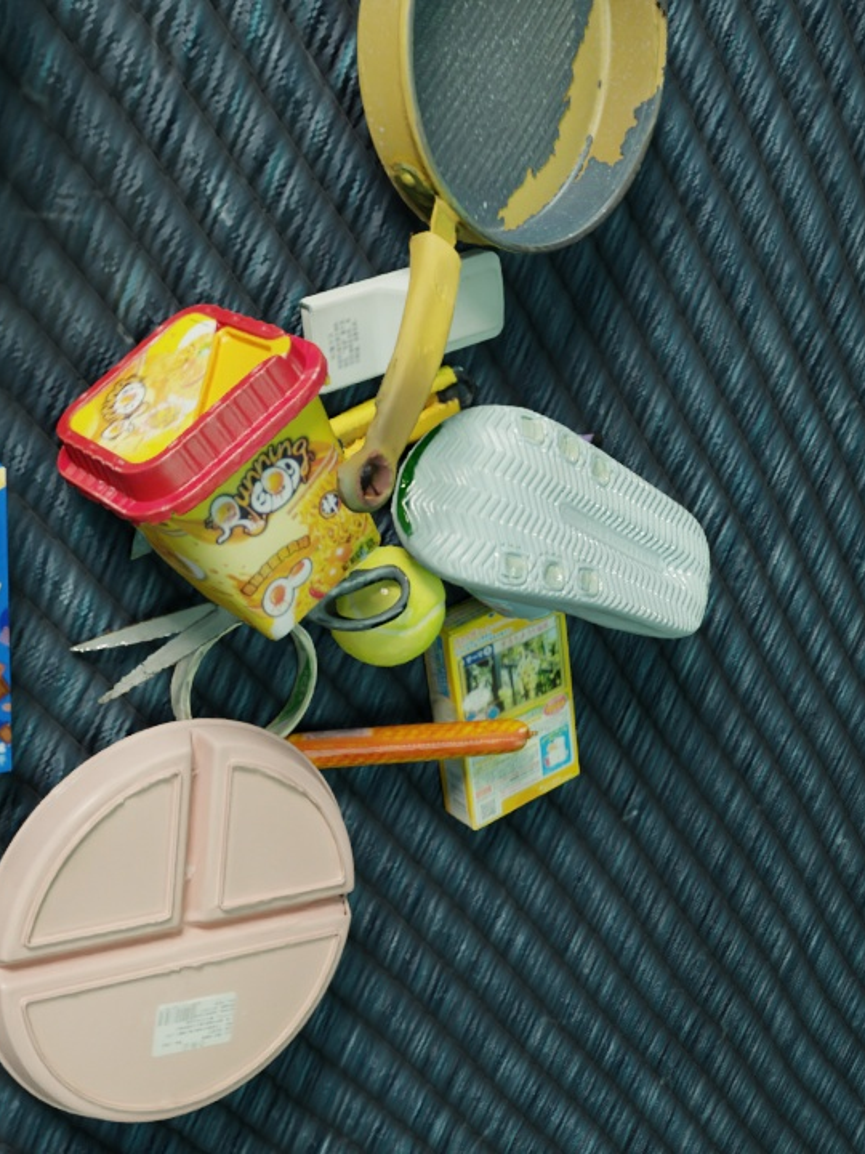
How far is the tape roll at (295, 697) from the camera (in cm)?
79.8
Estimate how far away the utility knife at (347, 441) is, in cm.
77.4
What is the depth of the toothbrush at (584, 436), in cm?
83.8
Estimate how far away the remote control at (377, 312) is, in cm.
77.1
